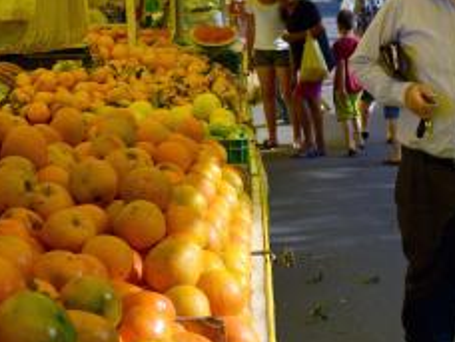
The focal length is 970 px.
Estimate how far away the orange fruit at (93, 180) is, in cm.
258.2
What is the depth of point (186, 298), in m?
2.369
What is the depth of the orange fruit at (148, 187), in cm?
269.3
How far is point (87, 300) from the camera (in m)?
1.873
